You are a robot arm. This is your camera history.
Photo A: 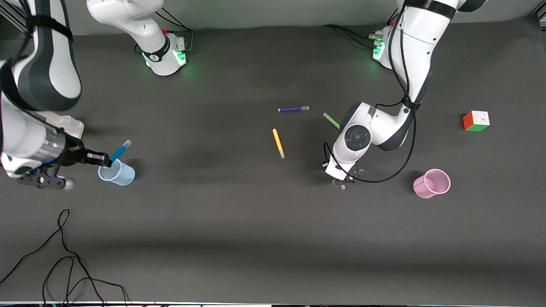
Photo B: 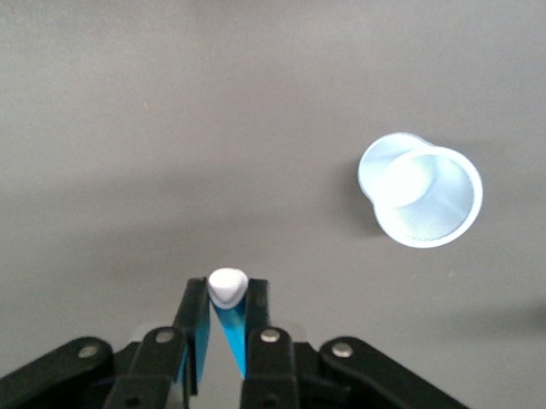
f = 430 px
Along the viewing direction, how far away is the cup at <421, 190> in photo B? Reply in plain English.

Looking through the camera, the cup at <421, 190> in photo B is about 45.1 cm away.

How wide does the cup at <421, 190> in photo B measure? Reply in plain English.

The width across the cup at <421, 190> in photo B works out to 12.3 cm.

